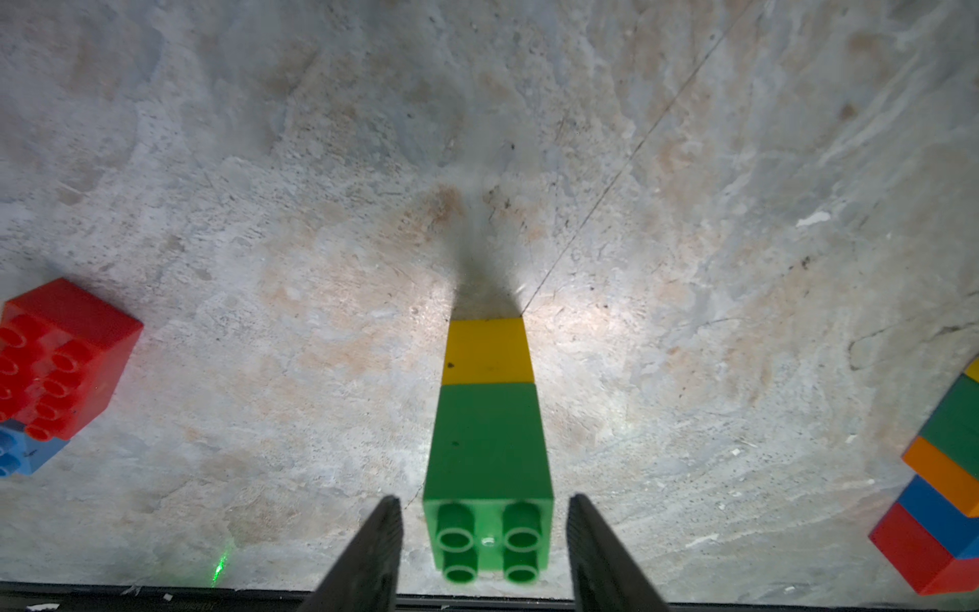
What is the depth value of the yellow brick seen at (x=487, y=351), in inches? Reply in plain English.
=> From the viewpoint of this photo, the yellow brick seen at (x=487, y=351) is 5.0in away.
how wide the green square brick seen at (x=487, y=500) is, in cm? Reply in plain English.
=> The true width of the green square brick seen at (x=487, y=500) is 3.1cm.
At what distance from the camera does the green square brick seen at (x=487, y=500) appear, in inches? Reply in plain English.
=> From where the picture was taken, the green square brick seen at (x=487, y=500) is about 3.2in away.
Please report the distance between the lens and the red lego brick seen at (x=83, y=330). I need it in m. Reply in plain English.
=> The range from the camera to the red lego brick seen at (x=83, y=330) is 0.133m.
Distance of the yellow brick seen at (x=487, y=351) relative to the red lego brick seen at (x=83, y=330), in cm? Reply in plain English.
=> In the real scene, the red lego brick seen at (x=83, y=330) and the yellow brick seen at (x=487, y=351) are separated by 15.8cm, point to point.
